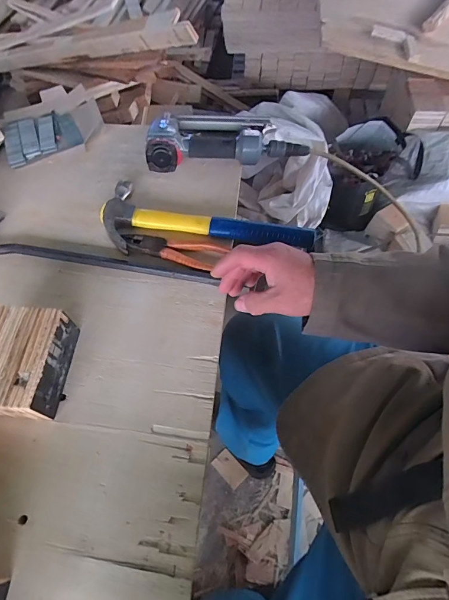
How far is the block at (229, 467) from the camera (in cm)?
96.2
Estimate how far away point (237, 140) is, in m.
0.59
